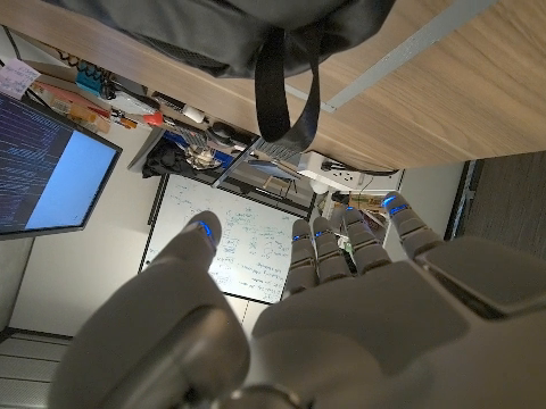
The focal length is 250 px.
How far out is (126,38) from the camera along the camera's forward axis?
0.378 metres

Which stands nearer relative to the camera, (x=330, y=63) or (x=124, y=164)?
(x=330, y=63)

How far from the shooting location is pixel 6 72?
1.911 ft

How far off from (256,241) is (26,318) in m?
1.815

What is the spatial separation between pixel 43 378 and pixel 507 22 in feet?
8.061

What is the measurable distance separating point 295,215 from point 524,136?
194.2 centimetres

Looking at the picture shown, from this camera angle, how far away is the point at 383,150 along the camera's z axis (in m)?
0.441

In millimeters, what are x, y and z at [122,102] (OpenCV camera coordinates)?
(-477, -296, 845)

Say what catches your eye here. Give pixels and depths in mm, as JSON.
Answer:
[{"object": "backpack", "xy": [250, 28], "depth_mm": 188}]

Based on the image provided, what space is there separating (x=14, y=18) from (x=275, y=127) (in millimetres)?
549

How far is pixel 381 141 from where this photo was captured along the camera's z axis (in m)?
0.409

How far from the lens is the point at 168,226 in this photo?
197.0 cm

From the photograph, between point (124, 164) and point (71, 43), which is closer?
point (71, 43)

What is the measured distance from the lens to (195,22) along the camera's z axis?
18.6 centimetres

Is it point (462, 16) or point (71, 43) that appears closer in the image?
point (462, 16)

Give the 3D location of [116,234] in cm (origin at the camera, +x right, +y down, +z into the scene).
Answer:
(-126.4, 23.0, 211.0)

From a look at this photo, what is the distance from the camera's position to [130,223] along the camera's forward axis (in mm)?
2129

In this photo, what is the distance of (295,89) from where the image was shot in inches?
13.81
